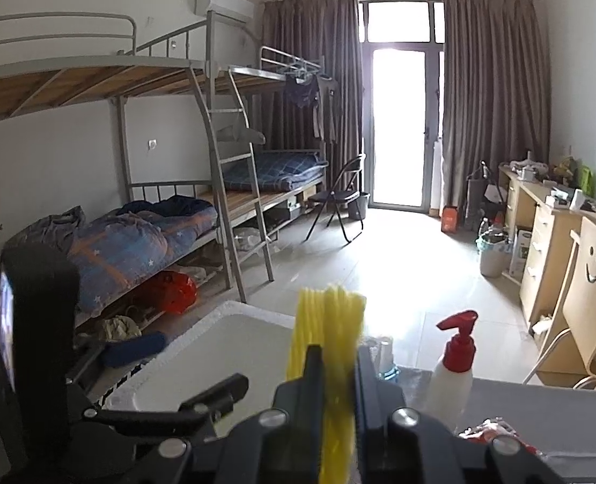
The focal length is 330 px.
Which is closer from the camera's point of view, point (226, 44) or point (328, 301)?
point (328, 301)

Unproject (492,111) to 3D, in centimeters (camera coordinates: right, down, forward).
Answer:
(197.3, -143.1, 281.0)

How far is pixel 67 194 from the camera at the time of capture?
6.263ft

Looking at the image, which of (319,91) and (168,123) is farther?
(319,91)

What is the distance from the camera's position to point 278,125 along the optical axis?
388.3 centimetres

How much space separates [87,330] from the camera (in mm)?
1483

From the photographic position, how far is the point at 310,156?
3.642 m

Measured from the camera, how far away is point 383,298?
79.48 inches

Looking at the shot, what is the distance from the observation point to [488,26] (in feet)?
8.146

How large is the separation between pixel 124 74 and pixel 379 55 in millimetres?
2868

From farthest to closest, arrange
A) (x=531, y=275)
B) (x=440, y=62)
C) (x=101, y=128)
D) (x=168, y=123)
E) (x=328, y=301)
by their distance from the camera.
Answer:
1. (x=440, y=62)
2. (x=168, y=123)
3. (x=101, y=128)
4. (x=531, y=275)
5. (x=328, y=301)

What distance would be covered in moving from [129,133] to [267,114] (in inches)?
77.53

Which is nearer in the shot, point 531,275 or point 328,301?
point 328,301

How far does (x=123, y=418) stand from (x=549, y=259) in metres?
1.809

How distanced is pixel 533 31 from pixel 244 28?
323.1cm

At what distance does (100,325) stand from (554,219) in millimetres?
2356

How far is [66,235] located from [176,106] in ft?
5.684

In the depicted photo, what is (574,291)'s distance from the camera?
0.878m

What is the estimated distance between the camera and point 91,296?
3.645ft

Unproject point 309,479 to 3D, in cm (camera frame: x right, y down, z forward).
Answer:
(0.1, 5.1, 5.8)

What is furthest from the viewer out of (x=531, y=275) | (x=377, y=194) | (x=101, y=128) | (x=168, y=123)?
(x=377, y=194)

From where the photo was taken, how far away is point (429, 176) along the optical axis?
3.481 m

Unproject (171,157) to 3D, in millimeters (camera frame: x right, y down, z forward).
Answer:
(-1176, -785, 2817)
